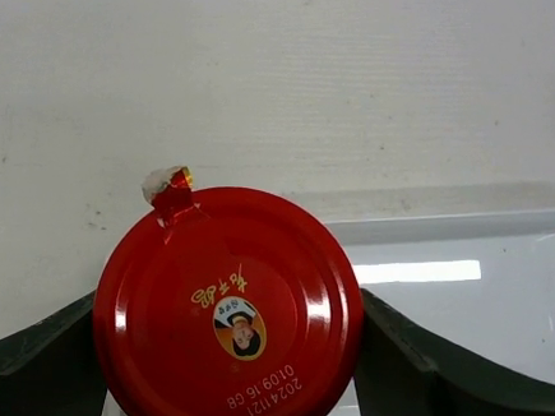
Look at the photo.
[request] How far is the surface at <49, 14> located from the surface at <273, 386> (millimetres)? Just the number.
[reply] 261
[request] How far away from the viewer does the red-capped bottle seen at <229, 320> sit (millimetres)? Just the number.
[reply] 118
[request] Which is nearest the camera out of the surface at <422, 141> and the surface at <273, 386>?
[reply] surface at <273, 386>
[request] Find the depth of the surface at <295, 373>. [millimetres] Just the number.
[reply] 116
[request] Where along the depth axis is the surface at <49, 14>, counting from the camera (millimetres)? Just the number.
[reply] 283
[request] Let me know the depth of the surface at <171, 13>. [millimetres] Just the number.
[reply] 293
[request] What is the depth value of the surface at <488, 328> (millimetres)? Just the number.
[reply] 269
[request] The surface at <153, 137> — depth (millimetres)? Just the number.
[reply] 273
